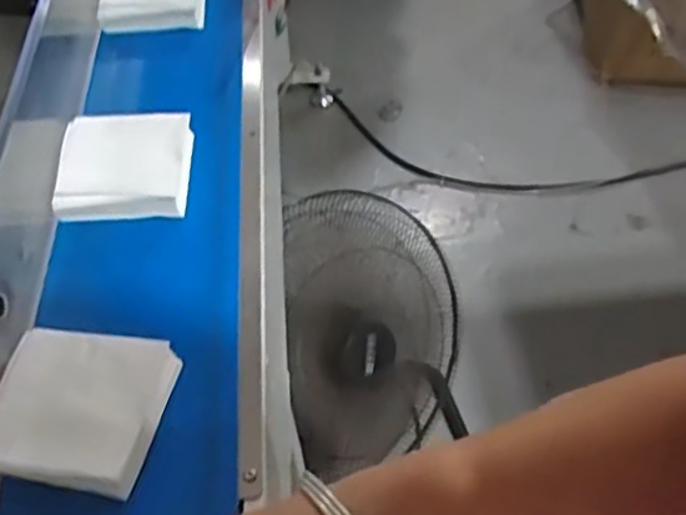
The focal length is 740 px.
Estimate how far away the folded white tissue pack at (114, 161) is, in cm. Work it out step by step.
Endpoints: (57, 167), (191, 167)
Actual size: about 11.6 cm
Size in the image = 191 - 57 = 134 px
Depth = focal length * actual size / size in the image = 740 * 11.6 / 134 = 64.1 cm
